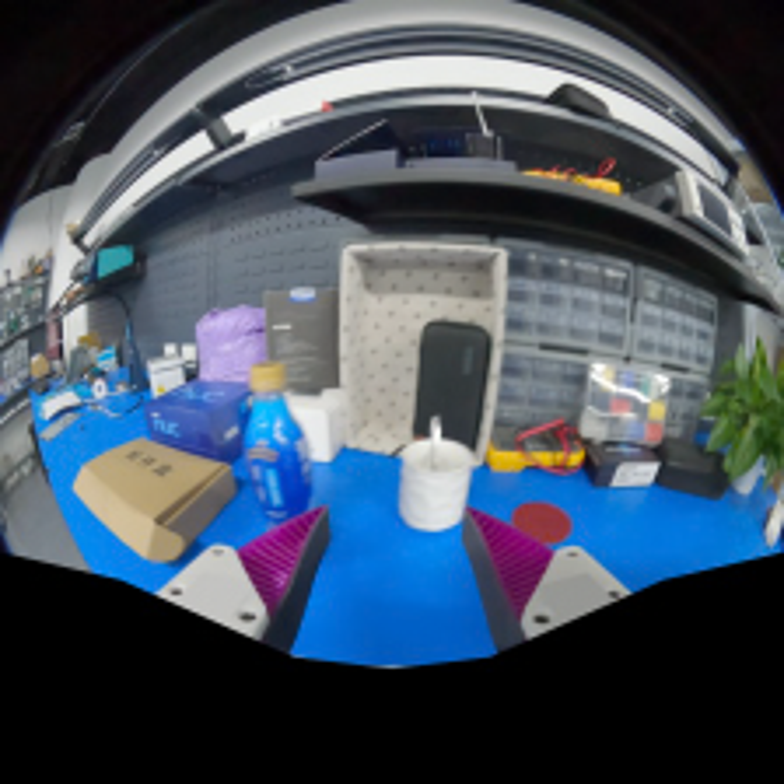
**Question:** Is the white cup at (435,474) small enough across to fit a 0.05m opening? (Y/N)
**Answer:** N

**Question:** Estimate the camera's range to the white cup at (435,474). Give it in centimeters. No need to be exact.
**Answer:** It's 32cm away.

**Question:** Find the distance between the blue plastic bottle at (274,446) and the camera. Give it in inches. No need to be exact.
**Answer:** Depth: 9in.

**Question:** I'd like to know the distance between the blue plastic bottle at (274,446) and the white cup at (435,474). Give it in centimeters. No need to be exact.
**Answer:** 17cm or so.

